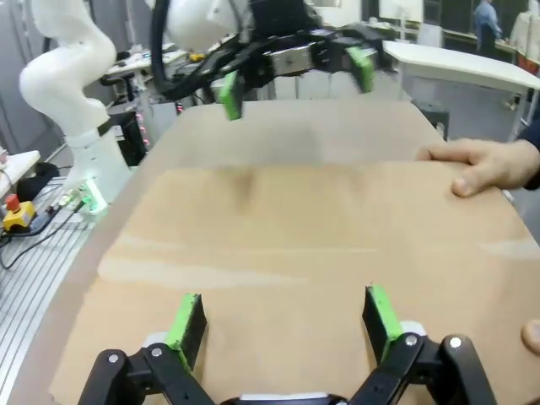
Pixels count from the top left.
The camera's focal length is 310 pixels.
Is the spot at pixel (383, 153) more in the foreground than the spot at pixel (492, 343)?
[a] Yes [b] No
b
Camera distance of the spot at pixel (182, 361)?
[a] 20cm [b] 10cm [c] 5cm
b
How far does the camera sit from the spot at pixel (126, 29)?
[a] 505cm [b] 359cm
b
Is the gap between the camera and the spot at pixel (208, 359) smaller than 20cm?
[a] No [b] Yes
b
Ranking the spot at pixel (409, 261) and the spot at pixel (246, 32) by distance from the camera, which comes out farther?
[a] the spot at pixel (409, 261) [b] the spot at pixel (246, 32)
b
